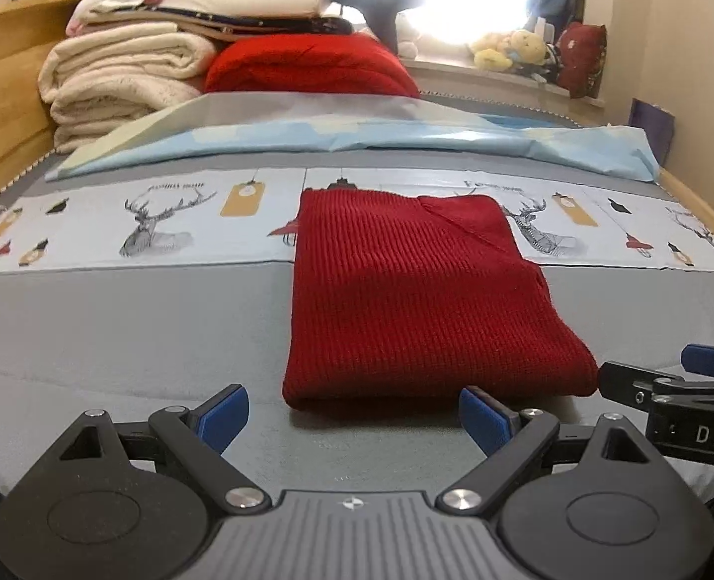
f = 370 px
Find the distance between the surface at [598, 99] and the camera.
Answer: The camera is 1.254m from the surface at [598, 99].
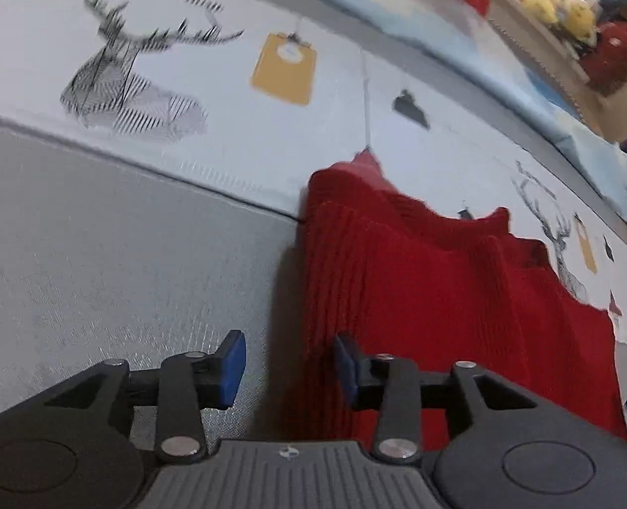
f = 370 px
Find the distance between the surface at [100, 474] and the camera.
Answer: The camera is 0.047m from the surface at [100, 474].
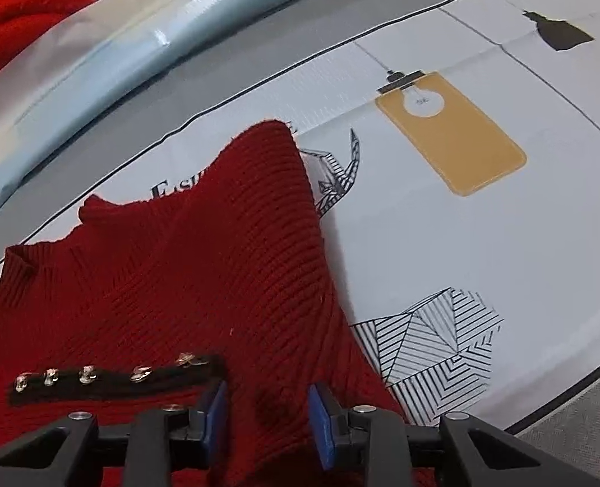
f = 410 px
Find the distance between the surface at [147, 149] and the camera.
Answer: The camera is 0.363m from the surface at [147, 149].
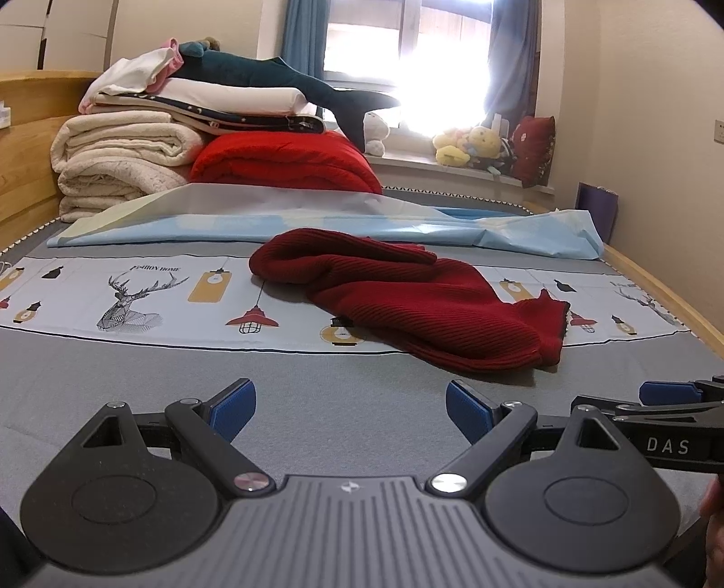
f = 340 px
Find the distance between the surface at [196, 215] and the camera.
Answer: The camera is 0.846m from the surface at [196, 215].
